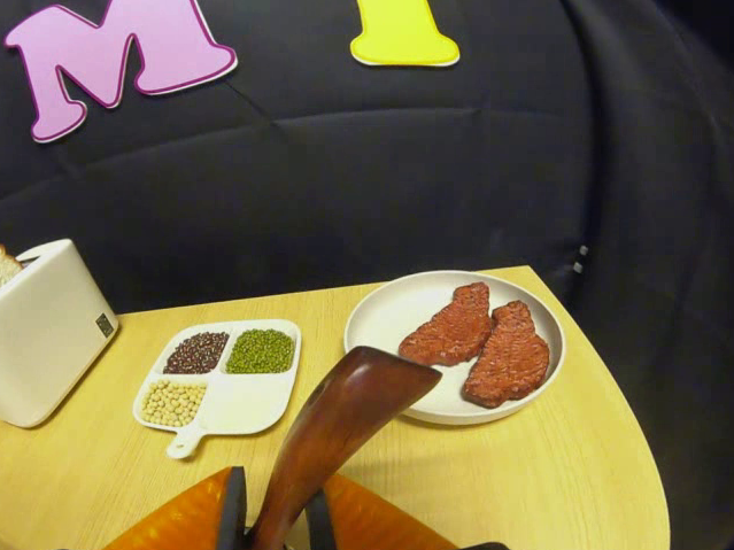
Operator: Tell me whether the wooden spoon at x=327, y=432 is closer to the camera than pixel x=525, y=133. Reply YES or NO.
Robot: YES
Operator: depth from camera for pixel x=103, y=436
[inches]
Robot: About 9.5 in from the camera.
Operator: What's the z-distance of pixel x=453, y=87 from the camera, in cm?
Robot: I'd estimate 44.8 cm.
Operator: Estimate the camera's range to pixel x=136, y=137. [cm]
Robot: I'd say 40.6 cm.
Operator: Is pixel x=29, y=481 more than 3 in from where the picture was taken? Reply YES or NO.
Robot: YES
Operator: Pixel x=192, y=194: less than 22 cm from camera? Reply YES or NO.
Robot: NO
